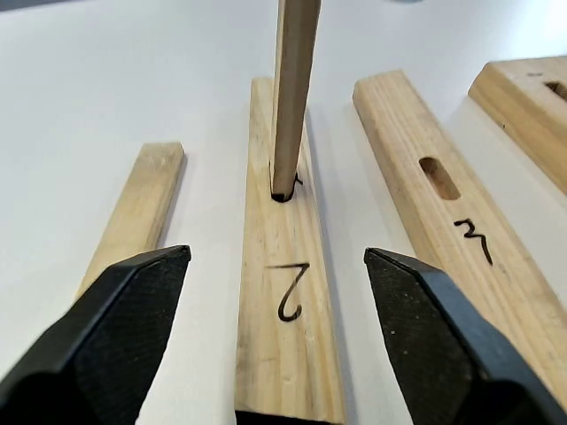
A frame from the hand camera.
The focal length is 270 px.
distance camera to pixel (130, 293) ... 6.4 cm
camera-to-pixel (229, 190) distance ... 17.3 cm
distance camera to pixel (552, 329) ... 10.8 cm
